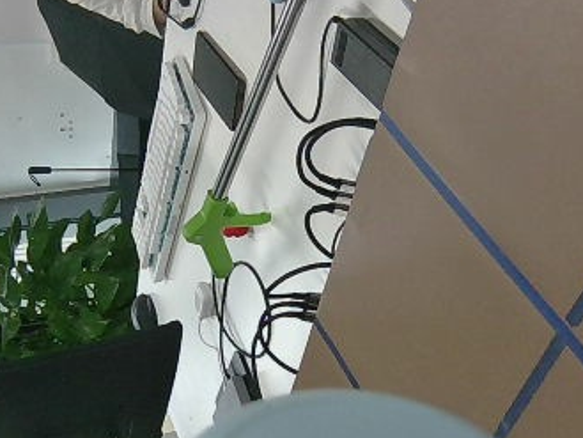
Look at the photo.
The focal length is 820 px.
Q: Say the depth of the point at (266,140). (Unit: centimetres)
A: The point at (266,140) sits about 102.8 centimetres away.
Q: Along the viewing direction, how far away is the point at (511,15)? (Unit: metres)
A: About 0.521 metres.
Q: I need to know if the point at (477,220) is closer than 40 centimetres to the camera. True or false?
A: False.
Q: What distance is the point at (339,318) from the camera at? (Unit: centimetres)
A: 77.2 centimetres from the camera.
